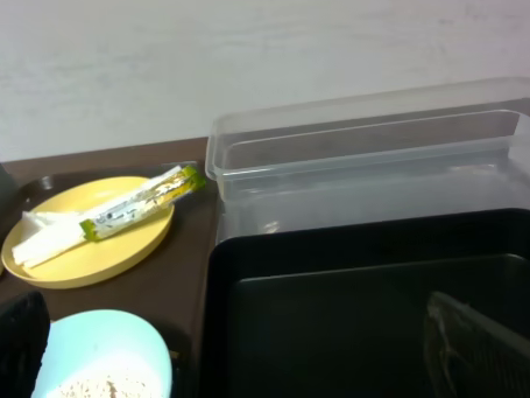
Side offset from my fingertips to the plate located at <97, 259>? left 13.6 cm
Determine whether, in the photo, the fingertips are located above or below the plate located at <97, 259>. below
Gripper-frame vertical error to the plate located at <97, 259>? down 15.5 cm
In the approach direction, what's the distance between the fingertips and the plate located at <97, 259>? 24.4 cm
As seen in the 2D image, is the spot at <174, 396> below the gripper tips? yes
